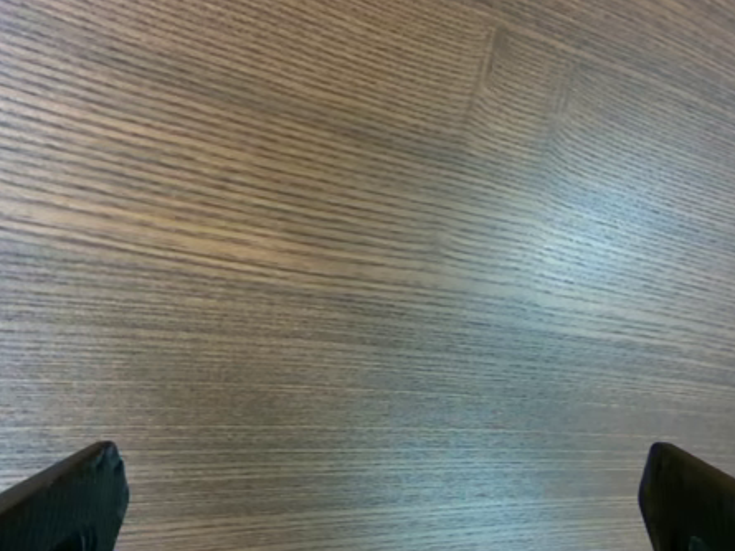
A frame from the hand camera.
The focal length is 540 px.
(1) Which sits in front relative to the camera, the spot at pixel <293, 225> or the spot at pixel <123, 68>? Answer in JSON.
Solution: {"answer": "spot at pixel <123, 68>"}
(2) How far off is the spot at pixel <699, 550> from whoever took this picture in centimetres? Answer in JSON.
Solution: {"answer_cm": 8.0}
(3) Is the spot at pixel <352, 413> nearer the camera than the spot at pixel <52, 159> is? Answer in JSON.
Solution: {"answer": false}
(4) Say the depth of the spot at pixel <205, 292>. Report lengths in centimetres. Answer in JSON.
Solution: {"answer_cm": 16.5}
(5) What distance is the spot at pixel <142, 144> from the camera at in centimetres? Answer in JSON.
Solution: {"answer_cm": 15.0}
